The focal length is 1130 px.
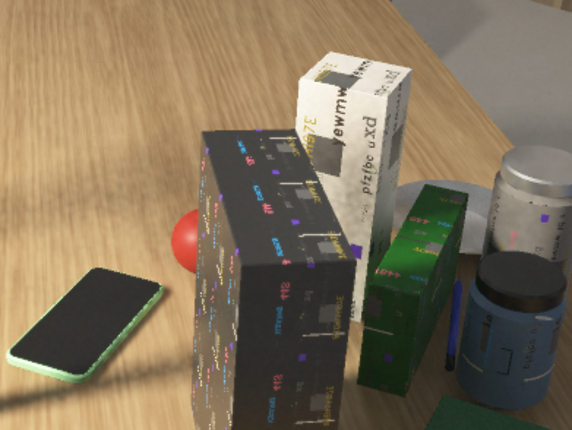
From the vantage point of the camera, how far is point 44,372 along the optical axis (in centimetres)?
86.0

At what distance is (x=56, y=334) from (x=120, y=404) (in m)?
0.093

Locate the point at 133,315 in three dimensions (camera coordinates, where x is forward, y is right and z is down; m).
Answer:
(0.926, -0.124, 0.081)

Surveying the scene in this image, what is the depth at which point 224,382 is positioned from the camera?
66.9 centimetres

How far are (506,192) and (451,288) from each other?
115mm

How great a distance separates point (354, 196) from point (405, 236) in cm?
5.1

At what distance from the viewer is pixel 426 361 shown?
912 mm

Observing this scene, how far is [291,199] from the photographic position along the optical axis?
662mm

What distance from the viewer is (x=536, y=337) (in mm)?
827

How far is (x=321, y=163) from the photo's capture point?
899 millimetres

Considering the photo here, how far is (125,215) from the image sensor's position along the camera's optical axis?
1.083 metres

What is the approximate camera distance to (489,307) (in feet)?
2.719

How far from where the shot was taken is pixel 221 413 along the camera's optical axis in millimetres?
686

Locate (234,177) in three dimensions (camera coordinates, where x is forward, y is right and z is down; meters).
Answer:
(0.681, -0.031, -0.022)

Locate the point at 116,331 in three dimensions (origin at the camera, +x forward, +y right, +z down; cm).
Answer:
(90.5, -13.5, 9.2)
